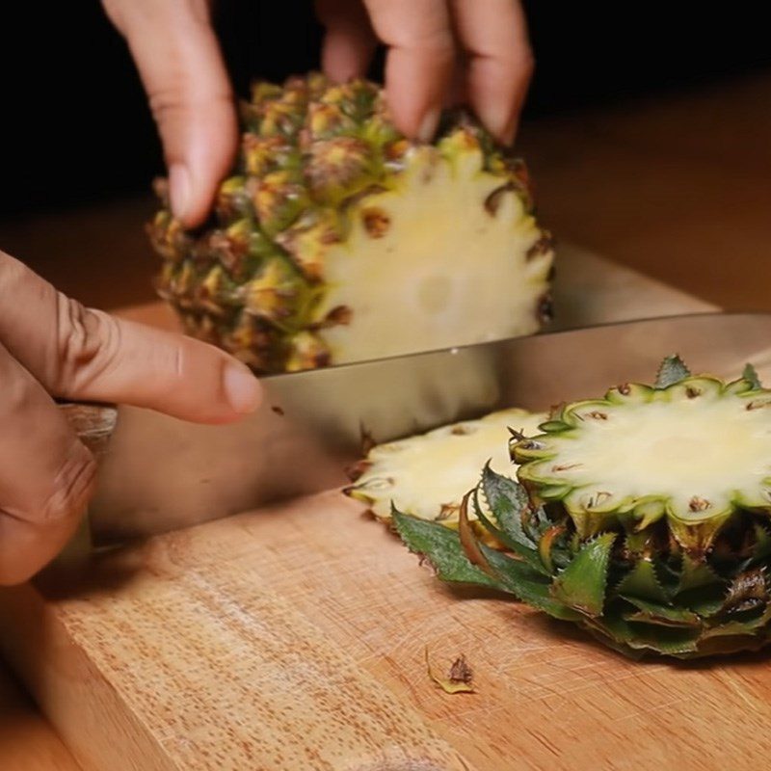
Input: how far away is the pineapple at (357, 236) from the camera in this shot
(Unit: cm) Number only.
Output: 76.3
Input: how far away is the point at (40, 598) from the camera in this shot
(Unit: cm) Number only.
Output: 64.9
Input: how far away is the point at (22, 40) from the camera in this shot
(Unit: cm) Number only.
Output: 105.2
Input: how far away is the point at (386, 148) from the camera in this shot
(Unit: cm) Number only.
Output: 76.6
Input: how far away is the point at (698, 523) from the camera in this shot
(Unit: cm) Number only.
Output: 59.3
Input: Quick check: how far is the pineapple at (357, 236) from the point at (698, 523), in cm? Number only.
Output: 21.1
